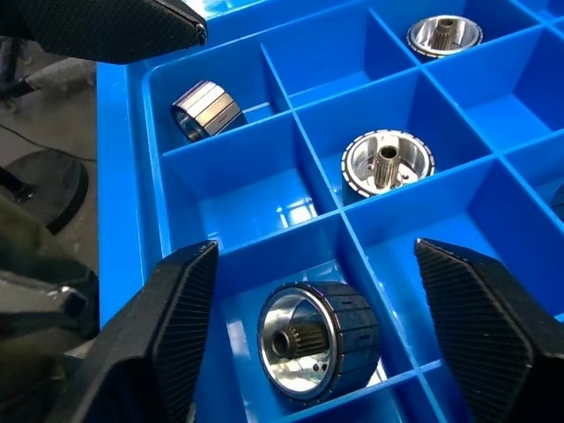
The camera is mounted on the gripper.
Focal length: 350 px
Operator: Looking at this photo, is point (504,40) farther from the camera than the roller at (319,339)?
Robot: Yes.
Operator: Between point (304,403) and the roller at (319,339), how far is it, in inches? Reply in plain English.
Robot: They're about 1 inch apart.
Operator: Tell me how far into the scene point (366,331) sits, measured from the camera. (in inches) Reply in plain English.
Robot: That's 4 inches.
Operator: Tell me the distance between point (366,331) and point (165,130). (in inches) Reply in plain English.
Robot: ~5 inches
Operator: Is point (384,407) nearer than 9.4 inches to the camera or not?
Robot: Yes.
